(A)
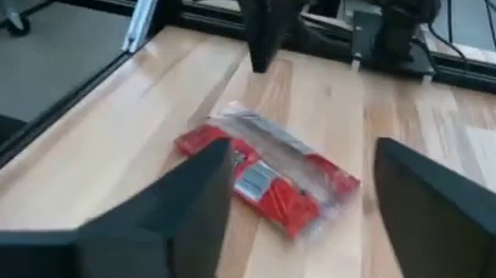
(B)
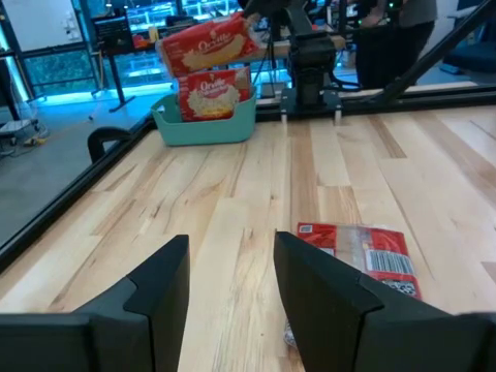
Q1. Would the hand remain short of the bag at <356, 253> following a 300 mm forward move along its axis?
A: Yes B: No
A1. B

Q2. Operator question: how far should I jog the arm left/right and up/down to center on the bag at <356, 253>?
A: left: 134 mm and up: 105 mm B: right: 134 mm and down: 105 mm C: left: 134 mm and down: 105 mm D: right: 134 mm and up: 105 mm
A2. B

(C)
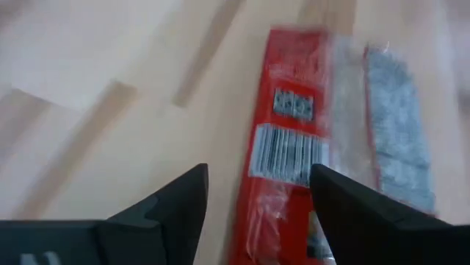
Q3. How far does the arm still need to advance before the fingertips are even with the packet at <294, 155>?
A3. 12 mm

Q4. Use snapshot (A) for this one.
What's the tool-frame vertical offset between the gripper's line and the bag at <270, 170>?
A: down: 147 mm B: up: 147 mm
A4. A

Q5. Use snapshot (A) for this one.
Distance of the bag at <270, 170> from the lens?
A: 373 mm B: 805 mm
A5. A

